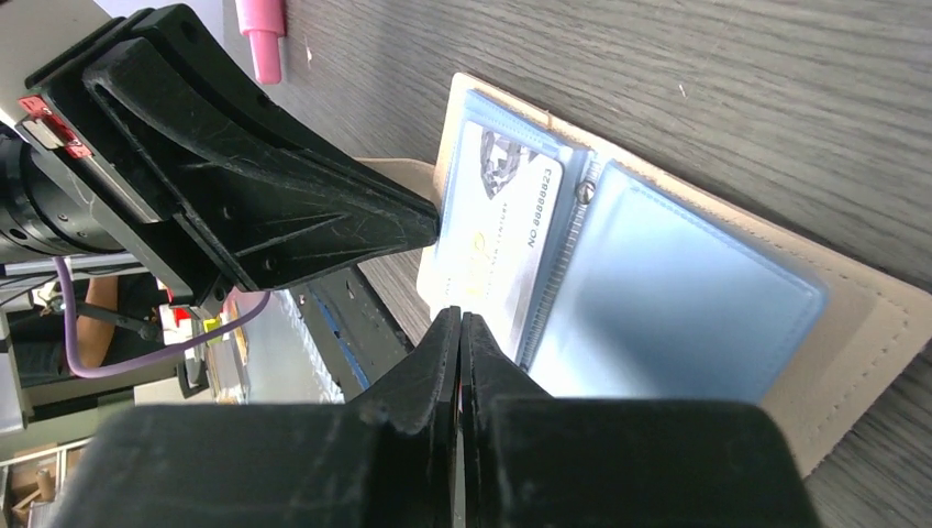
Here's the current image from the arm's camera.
To stop the pale credit card at pixel (x=506, y=178) from being pushed sideways into the pink marker at pixel (x=261, y=30), which side of the pale credit card at pixel (x=506, y=178) should a stopper go on, left or right, as the camera sees it?
Answer:
Left.
As the camera sees it, on which side, right or left, is the pink marker at pixel (x=261, y=30) free to be touched without a sideways swipe also catching the pale credit card at pixel (x=506, y=178)?
Answer:
Left.
